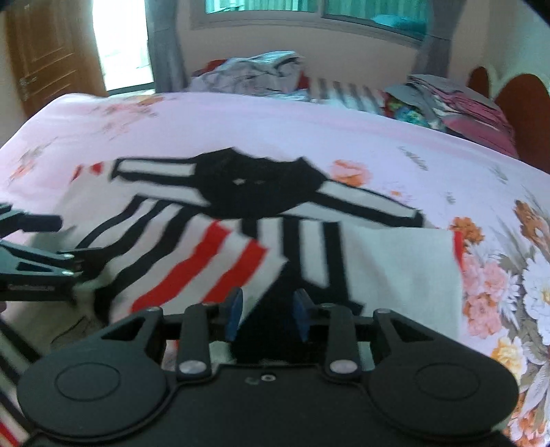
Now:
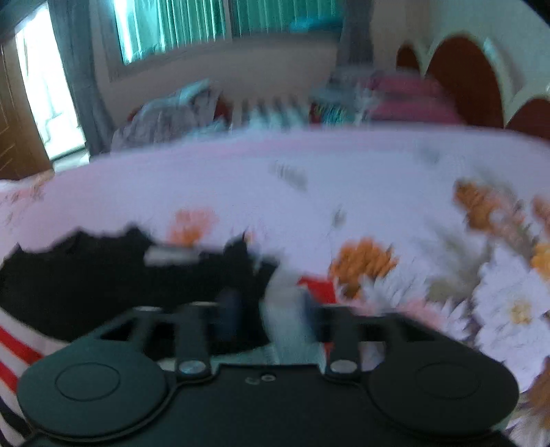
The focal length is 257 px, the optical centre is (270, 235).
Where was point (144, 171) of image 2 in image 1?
[284, 117]
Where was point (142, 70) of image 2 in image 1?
[224, 25]
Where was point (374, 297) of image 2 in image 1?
[474, 253]
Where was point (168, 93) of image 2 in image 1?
[248, 53]
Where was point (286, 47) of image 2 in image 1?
[370, 40]
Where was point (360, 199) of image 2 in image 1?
[460, 191]
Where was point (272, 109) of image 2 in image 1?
[349, 94]
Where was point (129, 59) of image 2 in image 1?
[212, 9]
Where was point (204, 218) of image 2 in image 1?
[359, 171]
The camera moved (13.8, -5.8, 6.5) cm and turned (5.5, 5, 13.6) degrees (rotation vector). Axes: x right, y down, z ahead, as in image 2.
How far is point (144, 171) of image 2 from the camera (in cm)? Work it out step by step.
In image 1: (284, 117)
Lens distortion: too large to triangulate
Depth by eye ≈ 35.1 cm
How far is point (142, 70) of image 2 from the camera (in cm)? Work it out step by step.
In image 1: (224, 25)
Lens distortion: too large to triangulate
Depth by eye ≈ 130.1 cm
